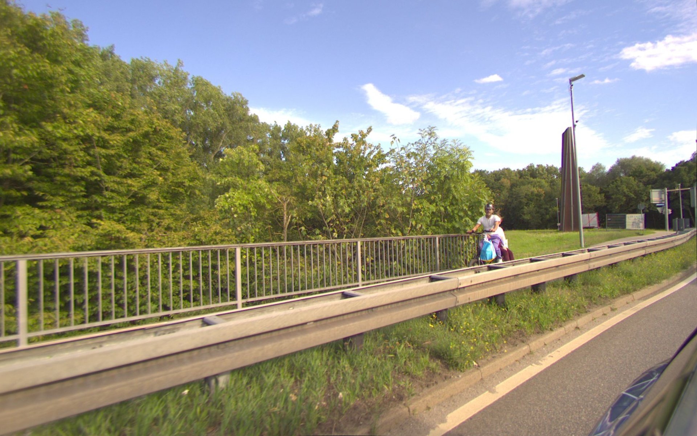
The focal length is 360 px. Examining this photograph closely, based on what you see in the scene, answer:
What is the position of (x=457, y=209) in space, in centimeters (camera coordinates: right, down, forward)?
(309, -12, 980)

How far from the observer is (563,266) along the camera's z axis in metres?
5.65

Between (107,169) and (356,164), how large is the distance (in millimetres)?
7759

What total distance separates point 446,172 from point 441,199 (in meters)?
0.96

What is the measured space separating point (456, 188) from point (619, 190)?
288 ft

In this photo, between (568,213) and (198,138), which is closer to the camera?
(568,213)

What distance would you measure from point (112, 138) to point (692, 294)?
12958 mm

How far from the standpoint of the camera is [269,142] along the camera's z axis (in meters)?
78.2

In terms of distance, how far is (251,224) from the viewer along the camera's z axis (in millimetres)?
13439

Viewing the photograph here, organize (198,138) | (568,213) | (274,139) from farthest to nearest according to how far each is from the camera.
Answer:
(274,139), (198,138), (568,213)

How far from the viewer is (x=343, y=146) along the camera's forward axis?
14650 mm

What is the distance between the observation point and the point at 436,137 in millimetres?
10004

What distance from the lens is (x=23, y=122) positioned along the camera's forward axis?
25.1 feet

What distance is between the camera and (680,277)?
8.43m

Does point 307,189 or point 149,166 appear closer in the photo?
point 149,166

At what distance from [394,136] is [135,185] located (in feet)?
22.1

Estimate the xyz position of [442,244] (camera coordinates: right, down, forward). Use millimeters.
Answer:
(2448, 724, 8934)

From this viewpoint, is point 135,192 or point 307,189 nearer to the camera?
point 135,192

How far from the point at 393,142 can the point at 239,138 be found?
66.3 meters

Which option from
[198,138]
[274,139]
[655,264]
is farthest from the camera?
[274,139]

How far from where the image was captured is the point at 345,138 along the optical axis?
1275 centimetres

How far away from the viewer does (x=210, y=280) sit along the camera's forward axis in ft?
41.7

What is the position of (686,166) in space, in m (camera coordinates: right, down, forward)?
(66.33, -8.73, 69.71)
